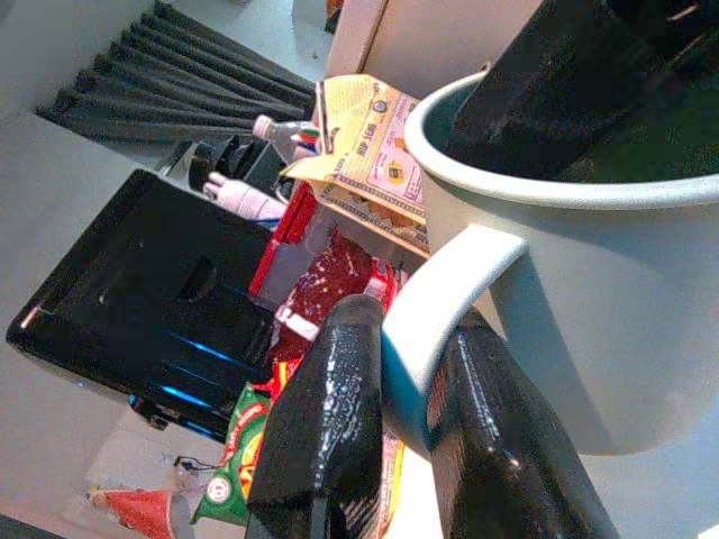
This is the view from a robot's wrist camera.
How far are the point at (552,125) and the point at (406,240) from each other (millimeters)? Close to 437 millimetres.
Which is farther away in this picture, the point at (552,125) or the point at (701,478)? Probably the point at (701,478).
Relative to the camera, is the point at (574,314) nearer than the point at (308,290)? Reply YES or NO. YES
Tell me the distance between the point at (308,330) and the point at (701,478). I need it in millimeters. Just about 399 millimetres.
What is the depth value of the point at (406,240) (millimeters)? I'd estimate 538 millimetres.
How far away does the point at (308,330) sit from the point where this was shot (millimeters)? 511 millimetres.
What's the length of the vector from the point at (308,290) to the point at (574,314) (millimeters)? I get 442 millimetres.
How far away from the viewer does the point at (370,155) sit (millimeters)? Around 491 millimetres.
